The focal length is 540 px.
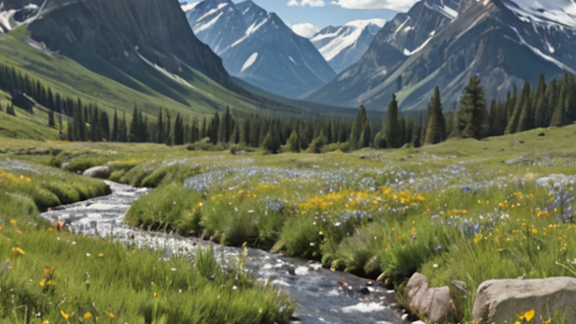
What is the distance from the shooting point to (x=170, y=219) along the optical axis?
17.4 m

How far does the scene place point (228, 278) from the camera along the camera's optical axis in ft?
27.0

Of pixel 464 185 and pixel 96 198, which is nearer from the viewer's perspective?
pixel 464 185

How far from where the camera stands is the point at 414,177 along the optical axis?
20373 millimetres

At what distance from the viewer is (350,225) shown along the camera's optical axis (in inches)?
499

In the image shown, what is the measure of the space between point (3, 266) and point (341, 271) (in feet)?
22.6

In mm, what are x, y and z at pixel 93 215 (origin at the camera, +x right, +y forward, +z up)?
(-7040, 19584, -1991)

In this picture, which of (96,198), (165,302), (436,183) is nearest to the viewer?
(165,302)

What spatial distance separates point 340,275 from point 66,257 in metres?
5.24

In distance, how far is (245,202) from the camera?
15.9m

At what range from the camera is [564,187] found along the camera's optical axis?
1254 cm

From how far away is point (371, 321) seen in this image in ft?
25.1

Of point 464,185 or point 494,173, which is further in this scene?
point 494,173

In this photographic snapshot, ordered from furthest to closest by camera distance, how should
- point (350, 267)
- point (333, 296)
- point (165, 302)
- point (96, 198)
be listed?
point (96, 198), point (350, 267), point (333, 296), point (165, 302)

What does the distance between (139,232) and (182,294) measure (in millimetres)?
9020

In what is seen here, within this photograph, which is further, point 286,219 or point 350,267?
point 286,219

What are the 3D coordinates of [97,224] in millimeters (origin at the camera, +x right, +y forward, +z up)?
(-5963, 16936, -2009)

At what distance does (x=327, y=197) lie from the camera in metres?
15.2

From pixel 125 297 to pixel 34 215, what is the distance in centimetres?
1175

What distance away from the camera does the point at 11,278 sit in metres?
5.75

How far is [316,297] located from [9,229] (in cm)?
555

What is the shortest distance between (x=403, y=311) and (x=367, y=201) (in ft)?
19.3

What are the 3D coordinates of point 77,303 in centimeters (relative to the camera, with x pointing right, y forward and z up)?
(-231, 588, -157)
